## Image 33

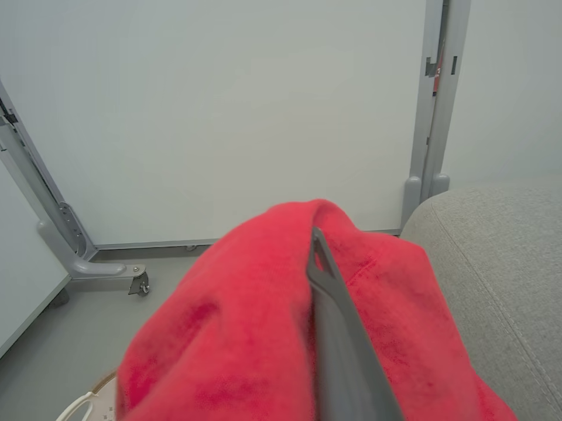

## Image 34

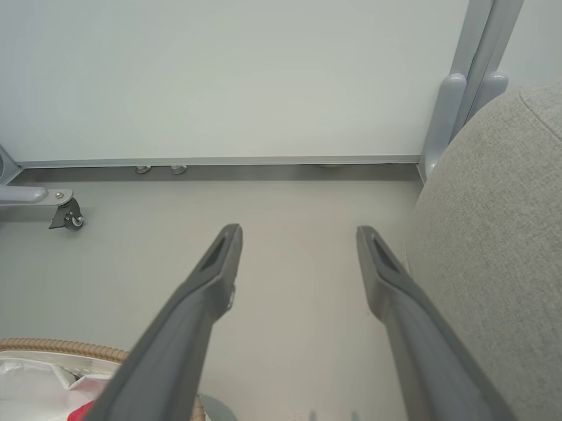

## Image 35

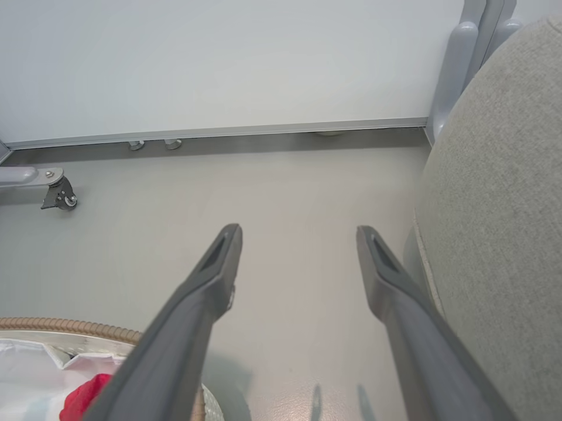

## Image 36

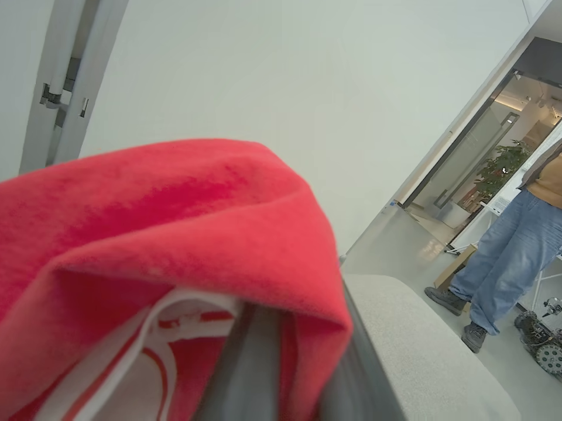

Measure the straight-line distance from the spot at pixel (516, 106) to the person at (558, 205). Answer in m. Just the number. 2.748
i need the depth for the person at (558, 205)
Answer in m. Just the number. 1.658
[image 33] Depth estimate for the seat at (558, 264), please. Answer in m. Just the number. 0.268
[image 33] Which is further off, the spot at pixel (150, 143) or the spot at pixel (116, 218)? spot at pixel (116, 218)
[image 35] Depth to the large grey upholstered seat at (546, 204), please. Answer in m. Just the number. 0.143
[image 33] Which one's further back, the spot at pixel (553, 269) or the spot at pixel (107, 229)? spot at pixel (107, 229)
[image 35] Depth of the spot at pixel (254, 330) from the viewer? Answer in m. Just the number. 0.388
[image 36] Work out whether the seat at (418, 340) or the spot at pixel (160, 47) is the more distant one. seat at (418, 340)
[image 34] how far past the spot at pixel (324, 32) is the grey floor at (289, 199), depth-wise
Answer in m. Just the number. 0.189
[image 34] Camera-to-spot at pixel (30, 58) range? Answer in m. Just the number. 0.496
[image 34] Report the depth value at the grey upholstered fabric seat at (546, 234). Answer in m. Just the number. 0.154
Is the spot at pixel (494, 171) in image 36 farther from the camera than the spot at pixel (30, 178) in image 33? yes
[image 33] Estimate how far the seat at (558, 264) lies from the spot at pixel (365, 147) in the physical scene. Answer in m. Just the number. 0.457
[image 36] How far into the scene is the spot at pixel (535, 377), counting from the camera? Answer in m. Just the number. 1.910
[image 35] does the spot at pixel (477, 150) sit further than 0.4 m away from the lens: no
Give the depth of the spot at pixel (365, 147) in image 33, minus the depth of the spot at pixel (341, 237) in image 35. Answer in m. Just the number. 0.207
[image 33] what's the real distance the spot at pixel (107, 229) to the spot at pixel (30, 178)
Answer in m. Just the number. 0.229
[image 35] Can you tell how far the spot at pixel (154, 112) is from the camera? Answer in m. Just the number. 0.561
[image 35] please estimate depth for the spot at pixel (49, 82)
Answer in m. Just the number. 0.528
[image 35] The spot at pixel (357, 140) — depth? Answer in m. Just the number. 0.620
